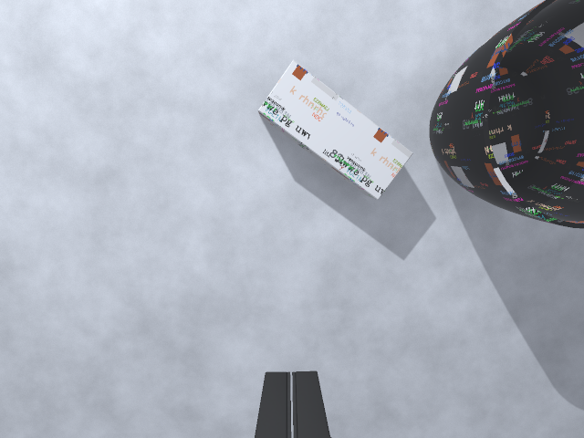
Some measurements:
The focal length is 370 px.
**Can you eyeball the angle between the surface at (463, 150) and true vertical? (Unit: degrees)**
approximately 3 deg

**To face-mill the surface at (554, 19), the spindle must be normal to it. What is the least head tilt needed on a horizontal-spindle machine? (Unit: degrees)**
approximately 5 deg

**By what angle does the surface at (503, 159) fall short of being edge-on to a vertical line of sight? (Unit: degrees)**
approximately 90 deg

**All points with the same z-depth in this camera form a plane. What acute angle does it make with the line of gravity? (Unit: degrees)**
approximately 81 deg

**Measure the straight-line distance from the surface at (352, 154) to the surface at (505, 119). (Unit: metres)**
approximately 0.18 metres

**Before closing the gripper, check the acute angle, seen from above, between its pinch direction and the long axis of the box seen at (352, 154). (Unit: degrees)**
approximately 37 deg

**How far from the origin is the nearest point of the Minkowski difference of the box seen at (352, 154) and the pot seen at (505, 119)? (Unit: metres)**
approximately 0.02 metres

